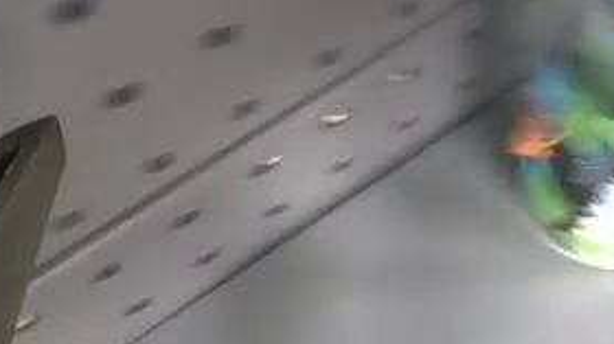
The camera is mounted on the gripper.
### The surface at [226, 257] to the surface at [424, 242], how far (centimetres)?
About 6.1 cm apart.

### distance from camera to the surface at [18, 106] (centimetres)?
It's 13.2 cm away.

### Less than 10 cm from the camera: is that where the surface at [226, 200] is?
nope

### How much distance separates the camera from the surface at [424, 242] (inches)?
Looks like 8.8 in.

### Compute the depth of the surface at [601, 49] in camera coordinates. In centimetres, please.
Approximately 16.4 cm.

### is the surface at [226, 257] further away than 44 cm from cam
nope

